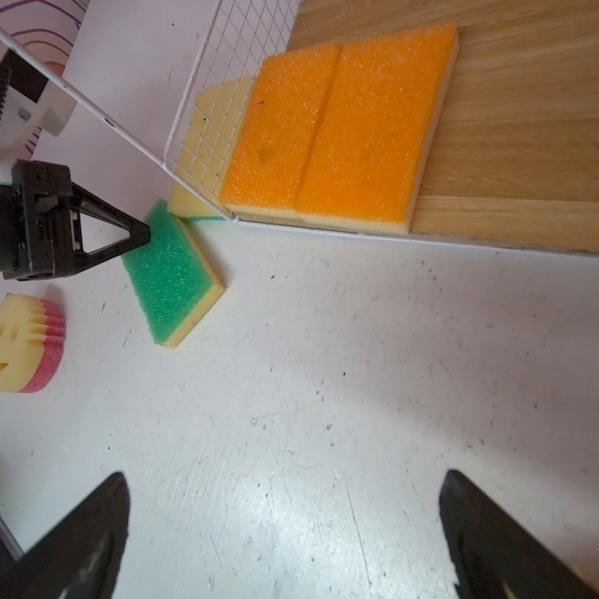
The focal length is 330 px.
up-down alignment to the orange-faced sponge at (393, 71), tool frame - up: 11.1 centimetres
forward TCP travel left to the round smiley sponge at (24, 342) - 23.2 centimetres
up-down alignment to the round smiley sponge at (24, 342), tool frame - down: 10.7 centimetres
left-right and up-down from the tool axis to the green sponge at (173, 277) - left: 8.6 centimetres, down: 2.6 centimetres
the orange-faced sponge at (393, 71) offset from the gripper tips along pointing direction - 17.8 centimetres
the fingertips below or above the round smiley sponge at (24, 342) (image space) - below
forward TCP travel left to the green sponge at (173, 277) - 20.0 centimetres
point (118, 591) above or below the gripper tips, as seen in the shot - below
